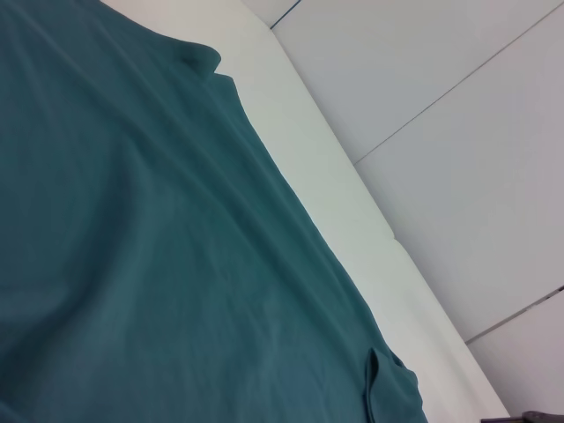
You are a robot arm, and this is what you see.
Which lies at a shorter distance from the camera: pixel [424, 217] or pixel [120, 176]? Pixel [120, 176].
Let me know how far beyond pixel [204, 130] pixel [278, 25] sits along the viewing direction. 66.1 cm.
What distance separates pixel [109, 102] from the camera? 39.5 cm.
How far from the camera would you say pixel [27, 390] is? 19.8 cm.
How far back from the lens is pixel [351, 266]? 63.1 cm.
